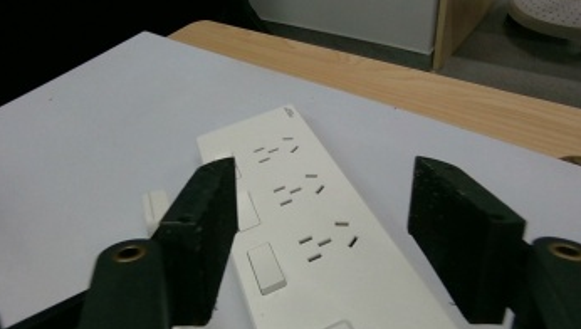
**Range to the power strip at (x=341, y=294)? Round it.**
7 in from the camera.

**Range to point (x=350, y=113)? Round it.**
13 in from the camera.

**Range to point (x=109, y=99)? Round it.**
16 in from the camera.

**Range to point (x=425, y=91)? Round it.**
14 in from the camera.

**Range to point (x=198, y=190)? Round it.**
3 in from the camera.

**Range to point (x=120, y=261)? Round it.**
3 in from the camera.

